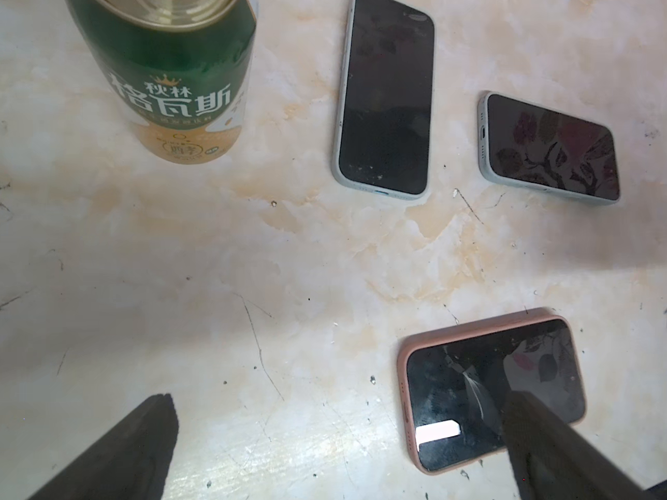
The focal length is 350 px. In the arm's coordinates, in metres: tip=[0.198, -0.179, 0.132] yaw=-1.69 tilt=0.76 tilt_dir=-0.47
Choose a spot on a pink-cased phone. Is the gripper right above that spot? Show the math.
Pink-cased phone: pixel (479, 388)
Going straight down, the gripper lands at: (269, 358)
Error right in the picture ≈ 0.145 m
Error up in the picture ≈ -0.025 m
Picture right, in the arm's axes = (cos(yaw), sin(yaw)) = (cos(-1.69), sin(-1.69)) = (-0.119, -0.993)
Picture up, in the arm's axes = (-sin(yaw), cos(yaw)) = (0.993, -0.119)
Move = error right × picture right + error up × picture up = 0.145 × (-0.119, -0.993) + (-0.025) × (0.993, -0.119) = (-0.042, -0.141) m
New position = tip + move = (0.198, -0.179) + (-0.042, -0.141) = (0.156, -0.320) m
Length of the move = √((-0.042)² + (-0.141)²) = 0.147 m
Lined up (within 0.02 m)? 0.147 ≥ 0.02, so no
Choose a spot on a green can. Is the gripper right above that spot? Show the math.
Green can: pixel (162, 44)
Going straight down, the gripper lands at: (269, 358)
Error right in the picture ≈ -0.054 m
Error up in the picture ≈ 0.105 m
Picture right, in the arm's axes = (cos(yaw), sin(yaw)) = (cos(-1.69), sin(-1.69)) = (-0.119, -0.993)
Picture up, in the arm's axes = (-sin(yaw), cos(yaw)) = (0.993, -0.119)
Move = error right × picture right + error up × picture up = -0.054 × (-0.119, -0.993) + 0.105 × (0.993, -0.119) = (0.111, 0.041) m
New position = tip + move = (0.198, -0.179) + (0.111, 0.041) = (0.309, -0.138) m
Length of the move = √(0.111² + 0.041²) = 0.118 m
Lined up (within 0.02 m)? 0.118 ≥ 0.02, so no
